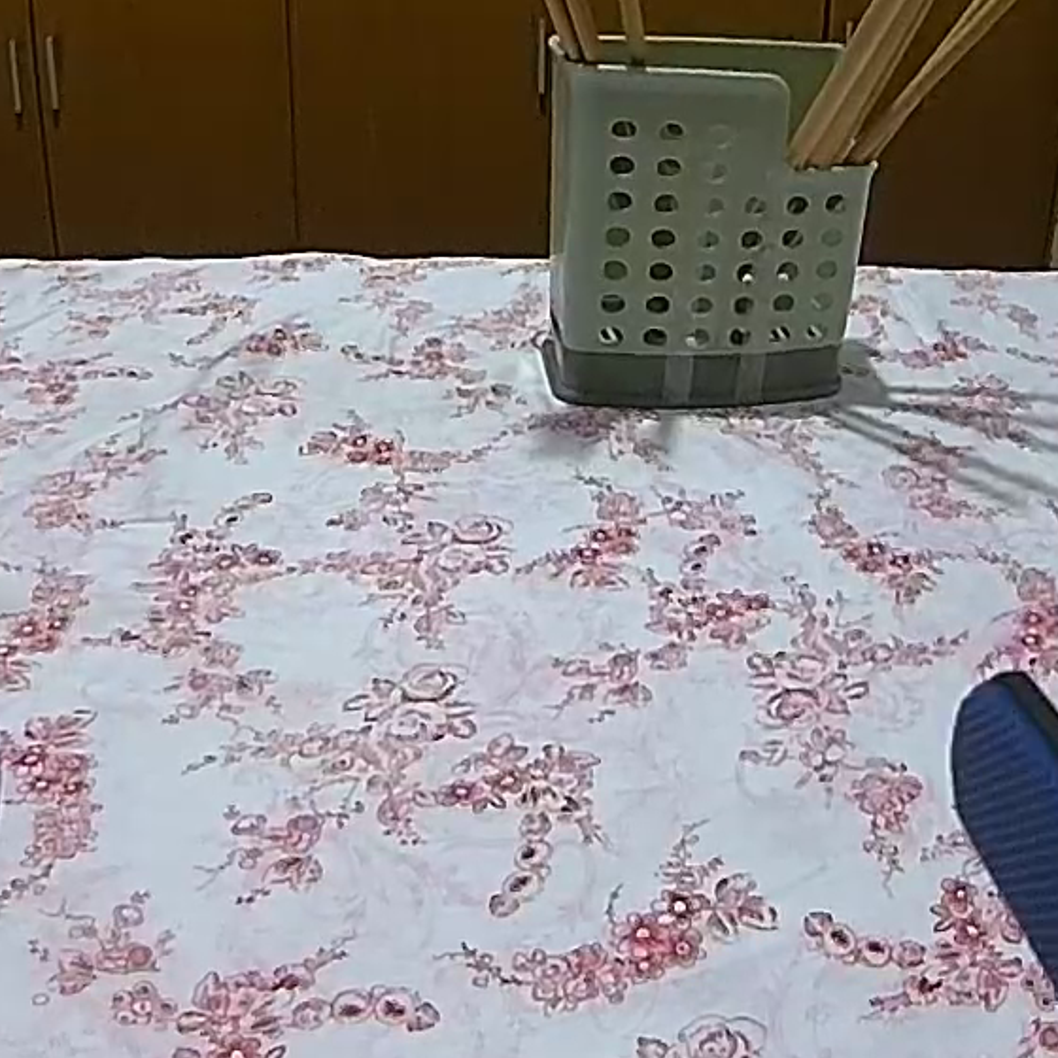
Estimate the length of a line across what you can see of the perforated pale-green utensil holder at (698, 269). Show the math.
Real size ≈ 12.9 cm
Edge pixels: (553, 220), (861, 226)
Size in pixels = √((861 − 553)² + (226 − 220)²) = 308 px
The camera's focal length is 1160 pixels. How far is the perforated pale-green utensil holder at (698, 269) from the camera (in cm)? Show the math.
Depth = focal length × real size ÷ size in pixels = 1160 × 12.9 ÷ 308 = 48.6 cm
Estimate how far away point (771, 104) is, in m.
0.43
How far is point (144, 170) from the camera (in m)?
1.64
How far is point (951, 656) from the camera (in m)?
0.34
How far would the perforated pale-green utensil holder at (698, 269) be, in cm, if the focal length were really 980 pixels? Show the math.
Depth = focal length × real size ÷ size in pixels = 980 × 12.9 ÷ 308 = 41.0 cm
